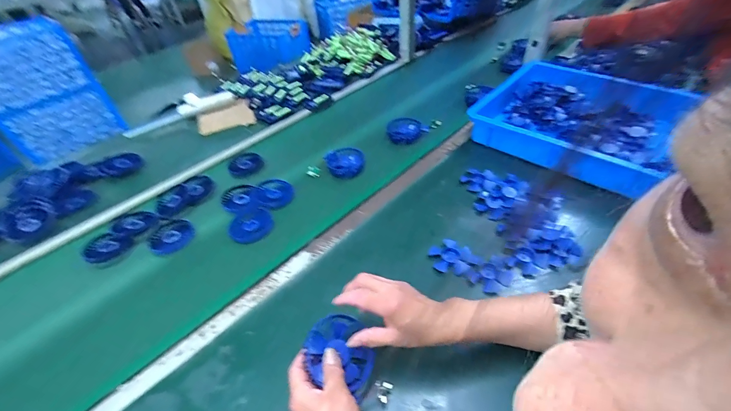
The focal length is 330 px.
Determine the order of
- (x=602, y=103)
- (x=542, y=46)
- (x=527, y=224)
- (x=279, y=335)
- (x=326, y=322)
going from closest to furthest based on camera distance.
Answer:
(x=326, y=322) < (x=279, y=335) < (x=527, y=224) < (x=602, y=103) < (x=542, y=46)

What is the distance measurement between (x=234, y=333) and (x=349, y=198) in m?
0.365

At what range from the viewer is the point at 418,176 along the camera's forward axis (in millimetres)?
737

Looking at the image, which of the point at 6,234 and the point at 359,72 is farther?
the point at 359,72

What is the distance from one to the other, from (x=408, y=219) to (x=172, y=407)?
0.465m

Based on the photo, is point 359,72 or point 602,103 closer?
point 602,103

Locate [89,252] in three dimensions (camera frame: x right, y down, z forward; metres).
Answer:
(-0.534, 0.092, 0.637)

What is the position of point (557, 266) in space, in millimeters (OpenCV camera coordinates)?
(314, 100, 539)

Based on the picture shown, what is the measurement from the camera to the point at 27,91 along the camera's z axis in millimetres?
1962

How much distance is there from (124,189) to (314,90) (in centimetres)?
61.4

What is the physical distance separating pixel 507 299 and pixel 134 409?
0.510 m

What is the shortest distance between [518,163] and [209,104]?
92.8 centimetres

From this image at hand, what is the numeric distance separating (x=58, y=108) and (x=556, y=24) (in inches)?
110.98

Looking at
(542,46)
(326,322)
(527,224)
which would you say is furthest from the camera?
(542,46)

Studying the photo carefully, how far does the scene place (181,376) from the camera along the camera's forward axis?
0.464 m

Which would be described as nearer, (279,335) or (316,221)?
(279,335)

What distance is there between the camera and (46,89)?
2038 millimetres

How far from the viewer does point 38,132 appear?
2.060m

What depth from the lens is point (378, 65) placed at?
3.838ft

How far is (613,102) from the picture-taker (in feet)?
2.636

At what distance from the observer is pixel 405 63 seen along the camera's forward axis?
1.201 metres

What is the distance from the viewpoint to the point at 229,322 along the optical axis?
0.519 metres

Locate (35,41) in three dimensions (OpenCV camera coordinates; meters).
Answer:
(-1.926, -0.955, 1.925)
